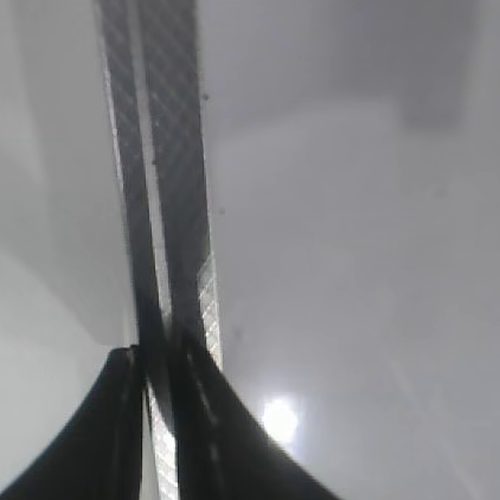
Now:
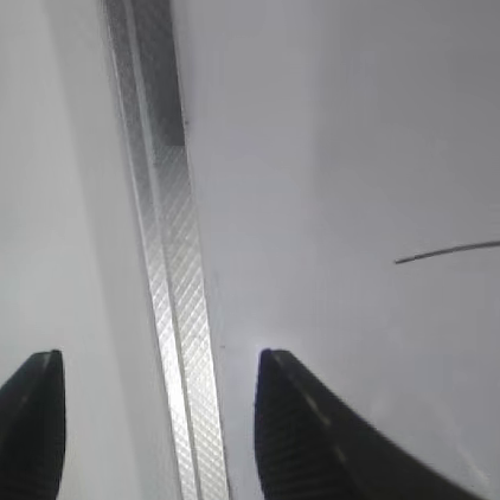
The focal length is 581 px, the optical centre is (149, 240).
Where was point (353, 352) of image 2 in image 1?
[409, 422]
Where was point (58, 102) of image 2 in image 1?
[7, 68]
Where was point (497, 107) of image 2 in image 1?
out of view
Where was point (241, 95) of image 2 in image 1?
[267, 62]
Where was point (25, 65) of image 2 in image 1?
out of view
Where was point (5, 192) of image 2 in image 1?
out of view
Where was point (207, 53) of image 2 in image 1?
[221, 0]
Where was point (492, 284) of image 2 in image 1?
out of view
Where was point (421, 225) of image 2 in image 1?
out of view
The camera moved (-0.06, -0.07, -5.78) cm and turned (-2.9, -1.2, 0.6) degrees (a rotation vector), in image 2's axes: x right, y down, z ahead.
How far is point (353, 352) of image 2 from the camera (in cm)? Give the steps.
Match in image 1: (409, 422)
Lens distortion: small
Without the rotation = (409, 422) rotated by (2.9, 1.2, -0.6) degrees = (422, 389)
Shift in x = 422 - 353 = 69 px
Pixels from centre = 422 - 149 = 273 px
Depth = (focal length × move right - pixels from centre × move ahead) / shift = (581 × (-0.06) - 273 × (-5.78)) / 69 = (-34.86 - (-1577.94)) / 69 = 1543.08 / 69 = 22.4 cm
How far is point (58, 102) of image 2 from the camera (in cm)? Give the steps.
Match in image 1: (7, 68)
Lens distortion: small
Without the rotation = (7, 68) rotated by (2.9, 1.2, -0.6) degrees = (16, 38)
Shift in y = 38 - 102 = -64 px
Pixels from centre = 38 - 240 = -202 px
Depth = (focal length × move down - pixels from centre × move ahead) / shift = (581 × (-0.07) - (-202) × (-5.78)) / (-64) = (-40.67 - 1167.56) / (-64) = -1208.23 / (-64) = 18.9 cm
